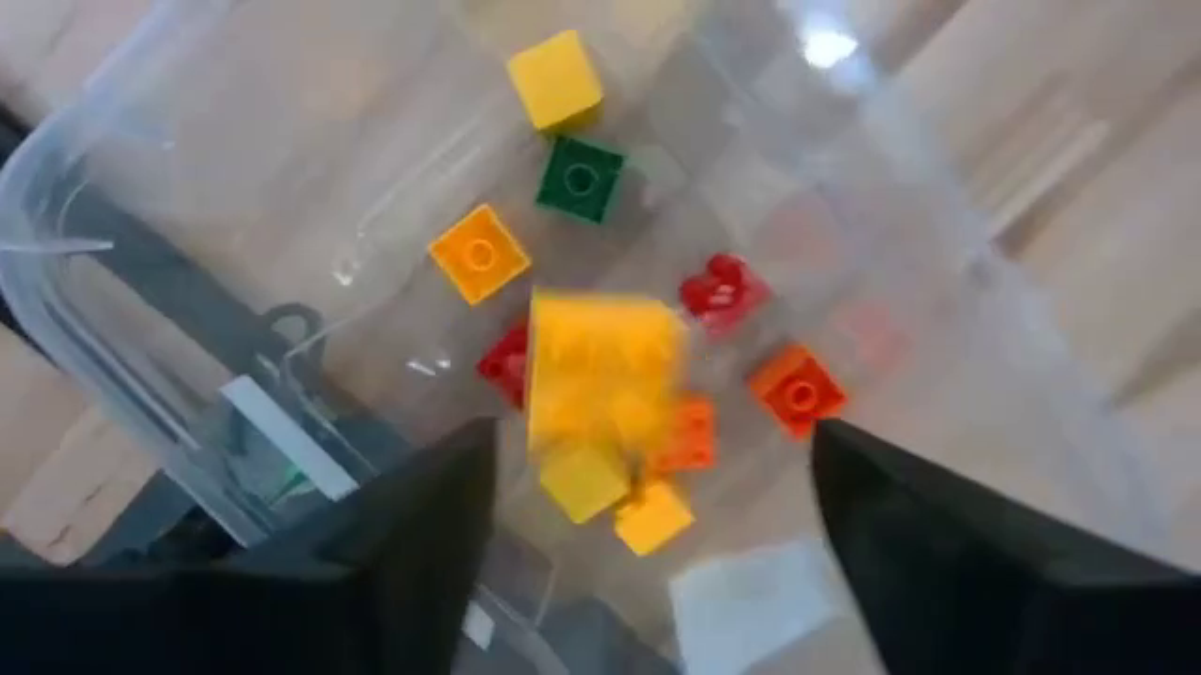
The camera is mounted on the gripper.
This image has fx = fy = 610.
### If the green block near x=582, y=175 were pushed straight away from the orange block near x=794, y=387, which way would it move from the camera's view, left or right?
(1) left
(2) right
1

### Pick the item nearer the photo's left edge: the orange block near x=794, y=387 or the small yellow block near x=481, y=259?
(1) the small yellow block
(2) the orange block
1

